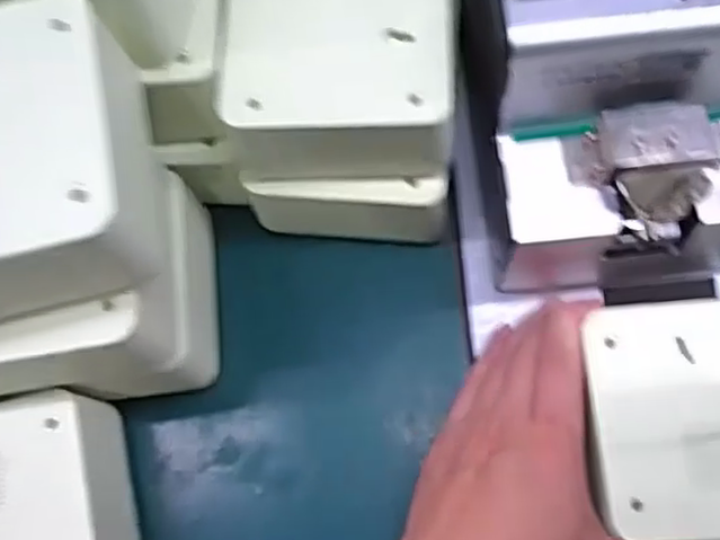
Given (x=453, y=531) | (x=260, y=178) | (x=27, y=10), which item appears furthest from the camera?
(x=260, y=178)

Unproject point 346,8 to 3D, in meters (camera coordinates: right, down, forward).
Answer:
(-0.005, -0.121, 0.348)

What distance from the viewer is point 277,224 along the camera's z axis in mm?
417

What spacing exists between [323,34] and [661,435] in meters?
0.234

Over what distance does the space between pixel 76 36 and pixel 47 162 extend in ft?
0.160

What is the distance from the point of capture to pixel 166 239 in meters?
0.365

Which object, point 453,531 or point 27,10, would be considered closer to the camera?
point 27,10

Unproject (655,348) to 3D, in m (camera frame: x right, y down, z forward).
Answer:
(0.136, 0.035, 0.346)

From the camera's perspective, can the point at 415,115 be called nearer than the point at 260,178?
Yes

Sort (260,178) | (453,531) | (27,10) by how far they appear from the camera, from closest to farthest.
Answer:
(27,10) < (453,531) < (260,178)

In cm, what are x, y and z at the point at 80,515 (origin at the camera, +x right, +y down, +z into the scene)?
(-11.9, 10.4, 33.8)

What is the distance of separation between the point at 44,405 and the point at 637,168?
0.934 feet

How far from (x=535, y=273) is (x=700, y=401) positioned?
0.364ft

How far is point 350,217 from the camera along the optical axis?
431 millimetres

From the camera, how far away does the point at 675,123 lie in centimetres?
32.1

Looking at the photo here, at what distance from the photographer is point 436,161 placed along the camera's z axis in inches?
14.83

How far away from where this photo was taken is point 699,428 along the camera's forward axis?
335mm

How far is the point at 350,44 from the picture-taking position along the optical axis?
34.4cm

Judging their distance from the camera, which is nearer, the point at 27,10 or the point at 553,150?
the point at 27,10

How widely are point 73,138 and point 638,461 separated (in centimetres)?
26.9

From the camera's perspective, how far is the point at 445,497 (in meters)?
0.335

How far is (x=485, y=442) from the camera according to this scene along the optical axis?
1.122 feet

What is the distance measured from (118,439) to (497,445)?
0.191 metres
